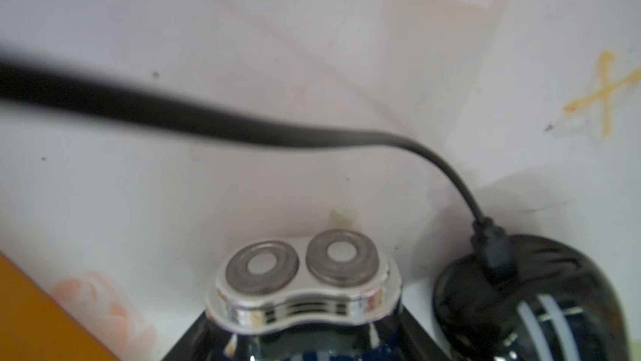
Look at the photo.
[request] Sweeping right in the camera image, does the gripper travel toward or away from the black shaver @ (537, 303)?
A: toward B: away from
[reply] A
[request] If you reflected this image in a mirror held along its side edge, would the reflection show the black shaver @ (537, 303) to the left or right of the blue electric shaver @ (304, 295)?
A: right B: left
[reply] B
